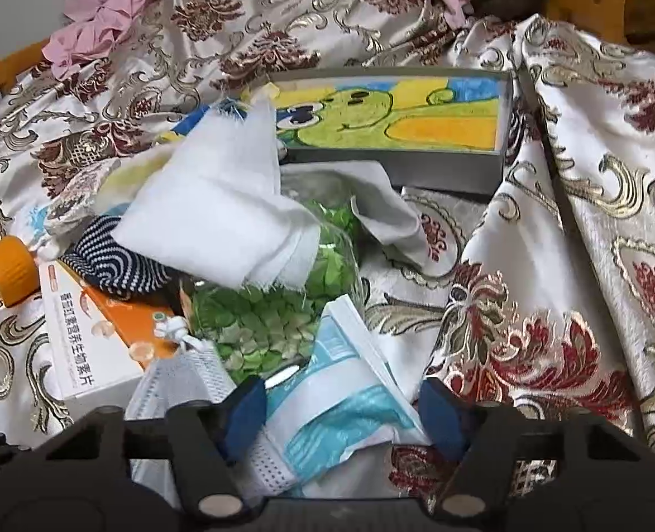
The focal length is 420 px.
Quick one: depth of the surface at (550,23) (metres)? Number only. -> 0.422
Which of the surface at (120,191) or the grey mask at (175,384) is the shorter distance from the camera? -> grey mask at (175,384)
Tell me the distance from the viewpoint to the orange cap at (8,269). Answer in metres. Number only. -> 0.261
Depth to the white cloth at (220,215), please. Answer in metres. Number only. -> 0.197
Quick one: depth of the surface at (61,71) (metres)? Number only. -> 0.659
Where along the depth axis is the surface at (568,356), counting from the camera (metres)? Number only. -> 0.193
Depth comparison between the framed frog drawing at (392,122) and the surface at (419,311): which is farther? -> framed frog drawing at (392,122)
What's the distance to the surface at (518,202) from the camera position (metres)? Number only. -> 0.260
